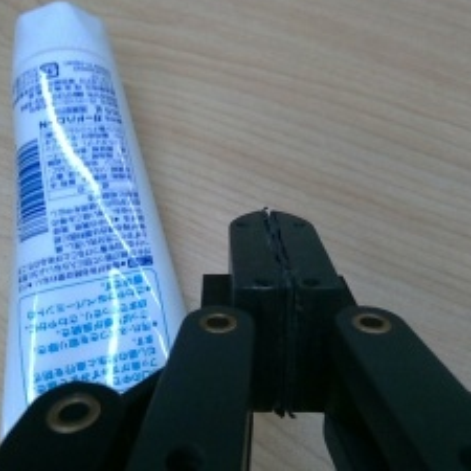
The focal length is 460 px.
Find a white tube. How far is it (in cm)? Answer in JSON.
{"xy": [95, 315], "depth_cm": 12.8}
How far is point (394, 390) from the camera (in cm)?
5.6
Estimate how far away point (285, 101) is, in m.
0.190
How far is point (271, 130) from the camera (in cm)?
18.3
